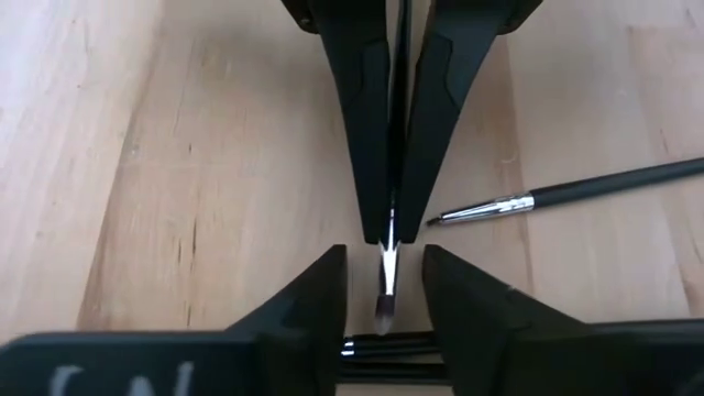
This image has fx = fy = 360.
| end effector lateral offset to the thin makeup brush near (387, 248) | Left: 1 mm. |
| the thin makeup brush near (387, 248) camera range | 98 mm. |
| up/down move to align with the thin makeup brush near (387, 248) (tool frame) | Up: 10 mm. |
